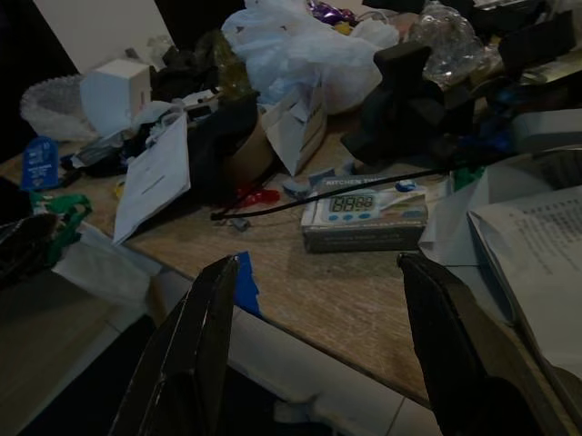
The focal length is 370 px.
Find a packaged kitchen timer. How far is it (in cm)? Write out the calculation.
Position in the image: (383, 217)
Opposite edges: (302, 217), (426, 214)
Span in the image = √((426 − 302)² + (217 − 214)²) = 124 px
Actual span ≈ 8.1 cm
Distance from the camera = focal length × actual span / span in the image = 370 × 8.1 / 124 = 24.2 cm
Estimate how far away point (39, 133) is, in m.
0.644
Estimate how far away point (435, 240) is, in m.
0.202
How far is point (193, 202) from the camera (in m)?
0.344
